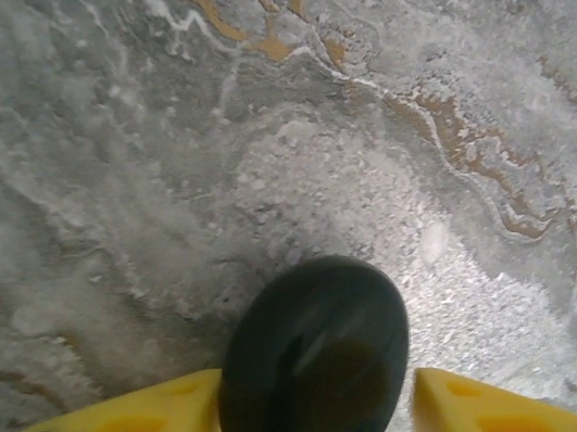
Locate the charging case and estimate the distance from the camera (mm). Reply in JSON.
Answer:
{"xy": [316, 371], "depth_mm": 73}

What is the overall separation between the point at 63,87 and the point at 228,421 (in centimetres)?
6.2

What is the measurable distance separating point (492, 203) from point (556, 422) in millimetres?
84

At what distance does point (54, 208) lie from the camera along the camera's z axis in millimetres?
73

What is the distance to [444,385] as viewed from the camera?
75mm

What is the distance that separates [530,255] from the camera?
151mm

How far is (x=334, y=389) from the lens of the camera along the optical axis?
7.7cm

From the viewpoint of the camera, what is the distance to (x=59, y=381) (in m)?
0.08

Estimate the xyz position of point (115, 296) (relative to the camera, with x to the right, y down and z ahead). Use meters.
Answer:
(-0.032, 0.015, 0.080)

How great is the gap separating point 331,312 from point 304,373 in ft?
0.04

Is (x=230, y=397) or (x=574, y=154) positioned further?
(x=574, y=154)

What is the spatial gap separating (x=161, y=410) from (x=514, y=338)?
13.8 cm

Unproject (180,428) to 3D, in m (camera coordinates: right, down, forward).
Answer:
(-0.016, 0.032, 0.064)

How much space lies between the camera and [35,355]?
7.5 cm

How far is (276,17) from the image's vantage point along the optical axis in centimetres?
8.7

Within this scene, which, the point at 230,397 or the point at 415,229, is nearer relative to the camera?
the point at 230,397

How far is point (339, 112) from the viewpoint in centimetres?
9.8
